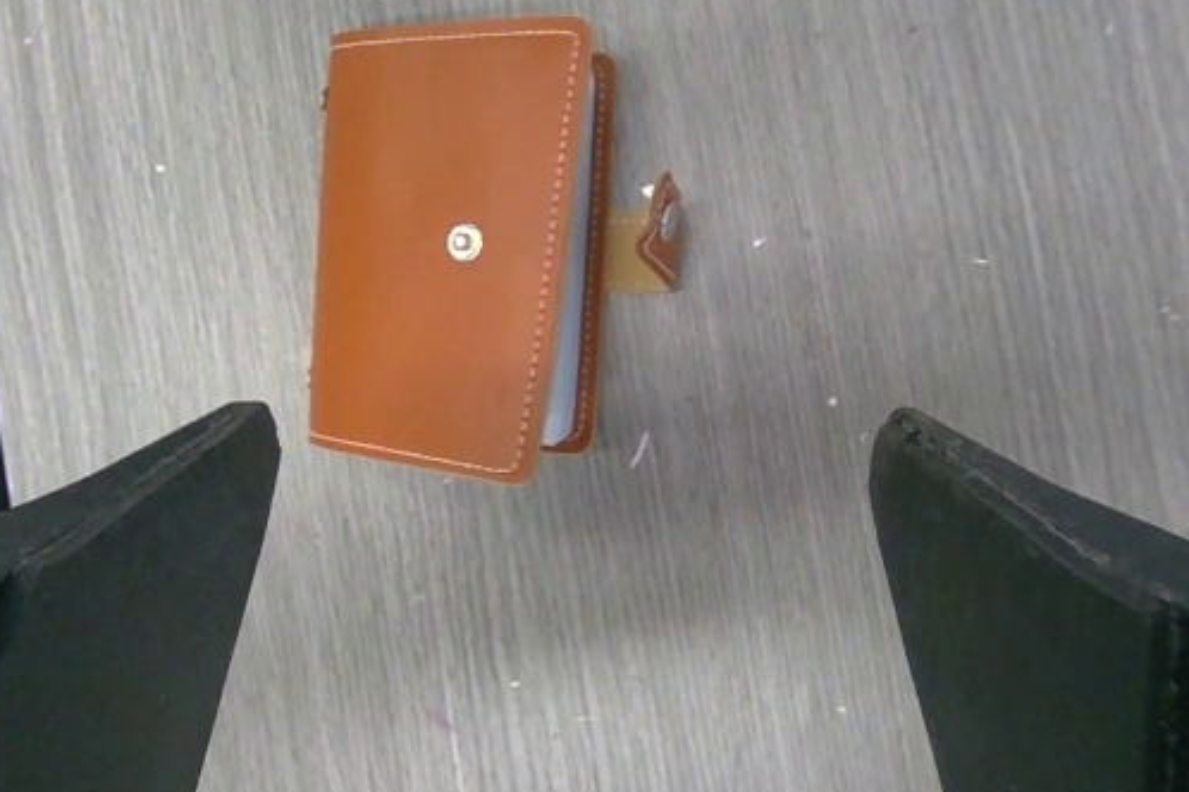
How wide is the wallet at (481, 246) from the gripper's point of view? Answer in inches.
about 4 inches
